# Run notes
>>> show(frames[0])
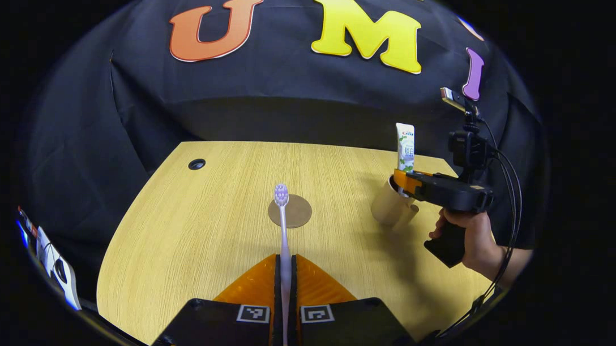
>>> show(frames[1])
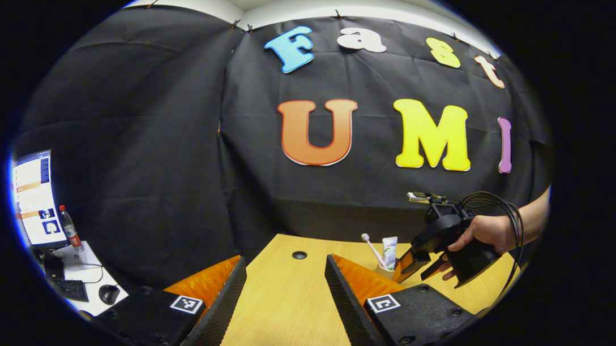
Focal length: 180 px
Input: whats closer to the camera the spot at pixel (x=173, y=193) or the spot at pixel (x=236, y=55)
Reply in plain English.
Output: The nearer one is the spot at pixel (x=173, y=193).
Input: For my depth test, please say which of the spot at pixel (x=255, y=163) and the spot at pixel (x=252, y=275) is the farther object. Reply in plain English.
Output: The spot at pixel (x=255, y=163).
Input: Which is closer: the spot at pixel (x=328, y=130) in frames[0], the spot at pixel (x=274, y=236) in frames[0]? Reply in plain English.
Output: Going with the spot at pixel (x=274, y=236) in frames[0].
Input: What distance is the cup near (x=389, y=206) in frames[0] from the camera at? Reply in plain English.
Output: Around 12.3 in.
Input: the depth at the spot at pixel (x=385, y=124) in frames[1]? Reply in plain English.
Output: Maybe 24.4 in.
